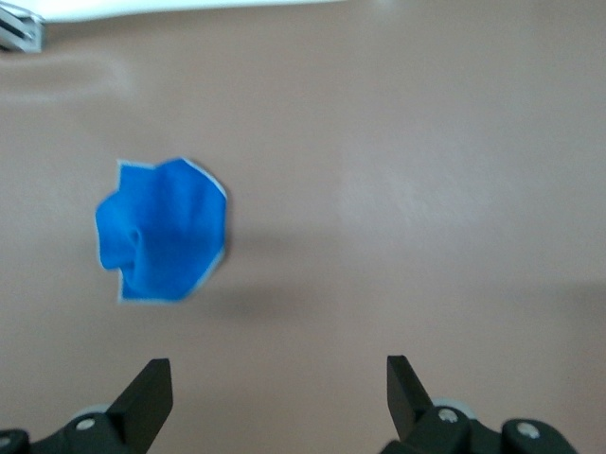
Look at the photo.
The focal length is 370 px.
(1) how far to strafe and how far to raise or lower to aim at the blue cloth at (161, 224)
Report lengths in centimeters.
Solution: 16.0 centimetres left; 3.2 centimetres up
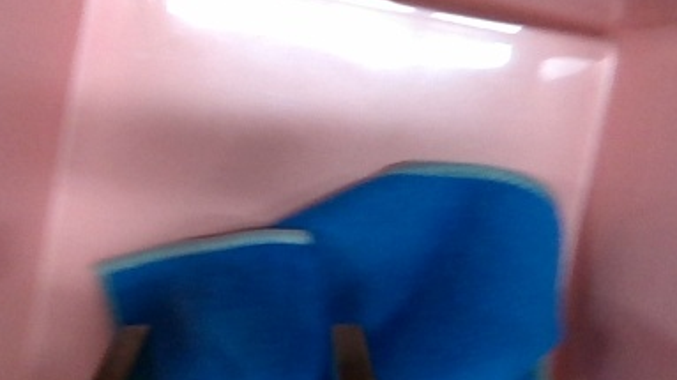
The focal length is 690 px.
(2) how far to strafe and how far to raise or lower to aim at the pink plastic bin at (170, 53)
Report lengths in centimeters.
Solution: 3.7 centimetres left; 6.8 centimetres up
